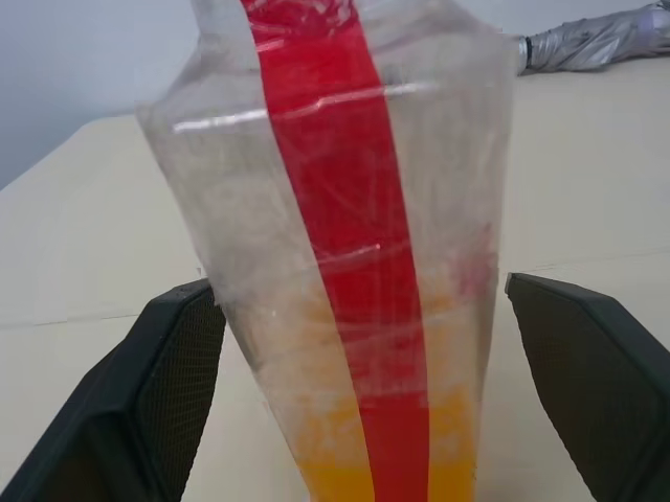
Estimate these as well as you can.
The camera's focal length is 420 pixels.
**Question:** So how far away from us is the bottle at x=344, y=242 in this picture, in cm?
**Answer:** 6.5 centimeters

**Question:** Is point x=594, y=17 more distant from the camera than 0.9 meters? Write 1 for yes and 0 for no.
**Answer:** 0

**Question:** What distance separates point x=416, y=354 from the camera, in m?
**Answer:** 0.070 meters

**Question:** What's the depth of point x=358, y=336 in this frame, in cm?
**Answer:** 6.9 centimeters

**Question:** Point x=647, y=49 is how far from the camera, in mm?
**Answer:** 393 millimeters

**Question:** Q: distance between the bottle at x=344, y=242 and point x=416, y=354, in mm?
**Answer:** 23 millimeters

